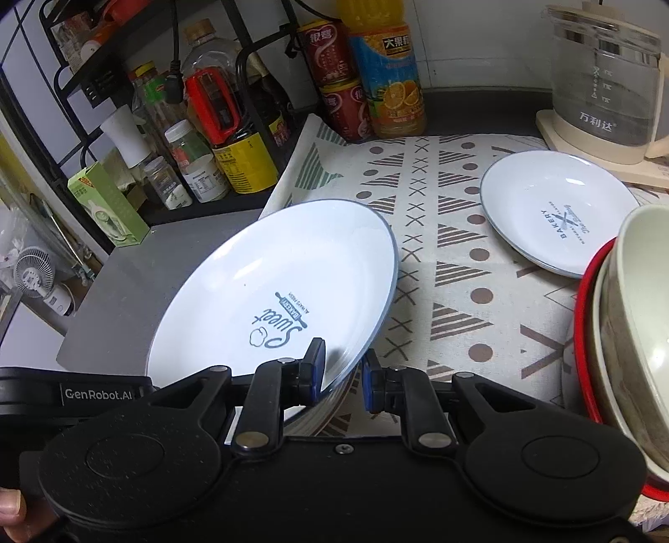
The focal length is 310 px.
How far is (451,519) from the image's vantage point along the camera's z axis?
0.036 metres

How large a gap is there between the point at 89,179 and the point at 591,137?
27.11 inches

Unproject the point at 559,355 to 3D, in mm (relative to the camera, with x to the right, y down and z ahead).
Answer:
(157, 58, 183)

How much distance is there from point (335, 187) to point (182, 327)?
0.248 m

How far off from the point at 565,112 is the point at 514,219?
0.173m

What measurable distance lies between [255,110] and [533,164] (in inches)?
11.83

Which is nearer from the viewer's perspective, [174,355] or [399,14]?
[174,355]

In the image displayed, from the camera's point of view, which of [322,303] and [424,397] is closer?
[424,397]

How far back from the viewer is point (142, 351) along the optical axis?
0.306 m

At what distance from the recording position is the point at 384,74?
1.098 ft

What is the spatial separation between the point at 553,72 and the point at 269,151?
14.49 inches

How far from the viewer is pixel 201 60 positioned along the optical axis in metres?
0.259

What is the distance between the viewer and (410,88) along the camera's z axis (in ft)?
1.160

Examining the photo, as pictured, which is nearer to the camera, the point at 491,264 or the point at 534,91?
the point at 491,264

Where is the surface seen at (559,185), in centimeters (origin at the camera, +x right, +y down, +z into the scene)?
(23.1, -9.7, 26.6)

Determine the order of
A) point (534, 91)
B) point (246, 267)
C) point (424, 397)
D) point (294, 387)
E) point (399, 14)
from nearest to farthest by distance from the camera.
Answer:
point (424, 397) < point (294, 387) < point (246, 267) < point (399, 14) < point (534, 91)

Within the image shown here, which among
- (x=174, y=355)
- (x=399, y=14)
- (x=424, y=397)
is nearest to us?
(x=424, y=397)

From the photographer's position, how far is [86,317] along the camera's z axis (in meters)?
0.392

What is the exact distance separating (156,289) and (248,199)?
176mm

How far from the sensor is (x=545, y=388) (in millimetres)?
173

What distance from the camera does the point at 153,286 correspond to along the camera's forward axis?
1.227ft

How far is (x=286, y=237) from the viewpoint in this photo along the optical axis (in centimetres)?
23.3

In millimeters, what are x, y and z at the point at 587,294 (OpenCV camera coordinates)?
(126, 9, 124)
